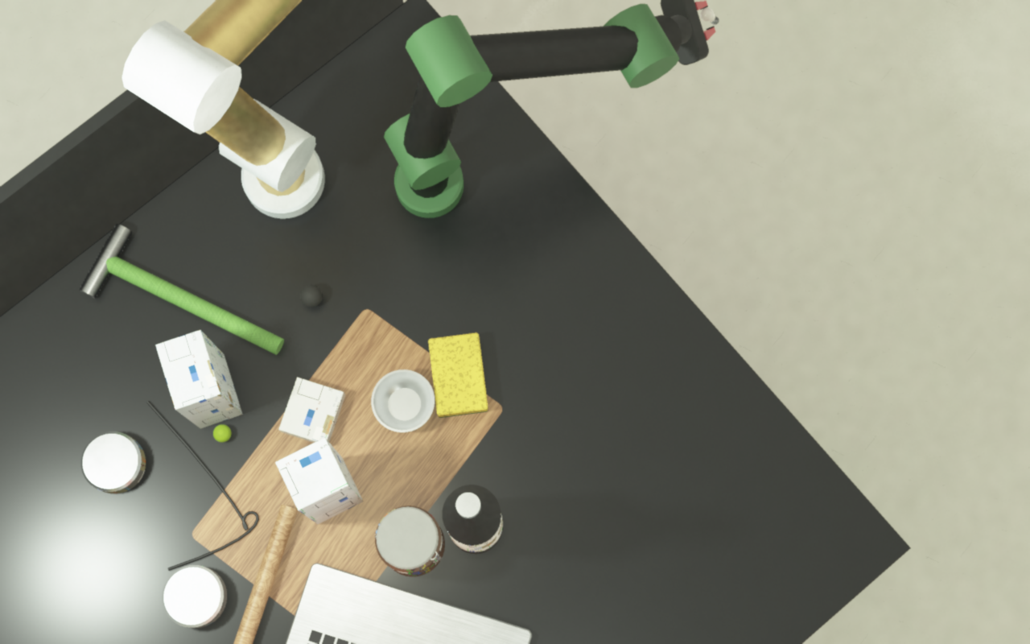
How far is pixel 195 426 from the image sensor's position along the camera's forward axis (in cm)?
230.9

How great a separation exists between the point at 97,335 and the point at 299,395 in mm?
314

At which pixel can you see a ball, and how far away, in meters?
[222,433], 2.281 meters

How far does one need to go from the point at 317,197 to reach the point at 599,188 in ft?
3.23

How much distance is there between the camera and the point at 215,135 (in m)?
1.99

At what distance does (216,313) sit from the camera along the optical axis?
231.8cm

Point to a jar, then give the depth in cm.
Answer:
(409, 541), 215.1 cm

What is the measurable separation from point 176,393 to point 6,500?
0.34 meters

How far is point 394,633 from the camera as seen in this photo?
87.92 inches

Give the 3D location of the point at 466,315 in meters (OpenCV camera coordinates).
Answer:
(-0.070, -0.010, 2.340)

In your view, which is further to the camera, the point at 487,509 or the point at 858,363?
the point at 858,363

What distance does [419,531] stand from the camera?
2.15 meters

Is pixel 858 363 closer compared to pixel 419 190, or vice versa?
pixel 419 190

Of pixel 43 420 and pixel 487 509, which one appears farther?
pixel 43 420

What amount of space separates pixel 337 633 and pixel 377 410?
0.31 meters

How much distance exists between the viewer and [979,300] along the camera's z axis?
3178 millimetres

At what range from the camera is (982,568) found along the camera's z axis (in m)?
3.07

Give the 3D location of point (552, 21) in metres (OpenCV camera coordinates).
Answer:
(0.076, -0.614, 3.310)

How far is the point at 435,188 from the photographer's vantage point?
7.573ft
